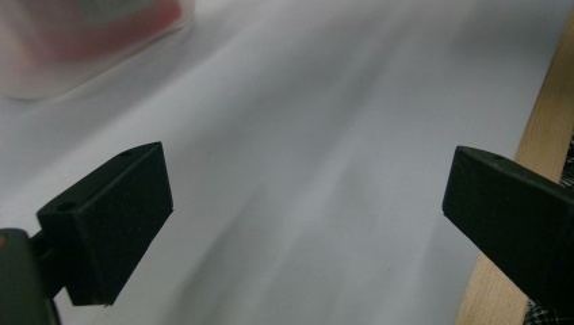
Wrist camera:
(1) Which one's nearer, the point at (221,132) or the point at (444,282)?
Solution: point at (444,282)
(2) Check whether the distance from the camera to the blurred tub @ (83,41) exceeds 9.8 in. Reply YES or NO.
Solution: NO
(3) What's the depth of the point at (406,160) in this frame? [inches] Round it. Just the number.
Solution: 6
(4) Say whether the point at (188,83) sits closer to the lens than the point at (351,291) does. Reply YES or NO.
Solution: NO
